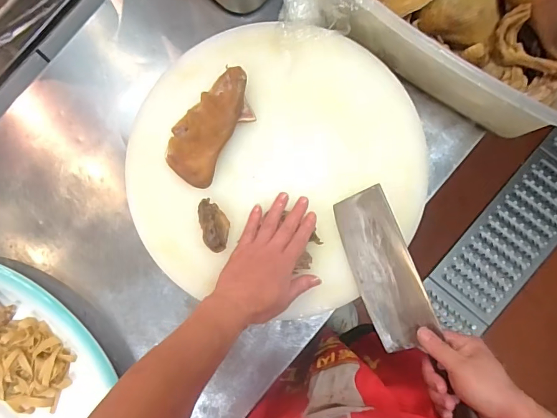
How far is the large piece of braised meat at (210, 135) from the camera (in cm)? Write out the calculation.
Edges: (240, 66), (187, 183)
True size ≈ 17.8 cm
Apparent size = √((240 − 187)² + (183 − 66)²) = 128 px
Focal length ≈ 400 px
Distance from the camera = focal length × true size ÷ apparent size = 400 × 17.8 ÷ 128 = 55.6 cm
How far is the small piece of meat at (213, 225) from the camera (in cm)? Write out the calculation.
Edges: (208, 198), (220, 252)
True size ≈ 7.6 cm
Apparent size = √((220 − 208)² + (252 − 198)²) = 55 px
Distance from the camera = focal length × true size ÷ apparent size = 400 × 7.6 ÷ 55 = 55.3 cm
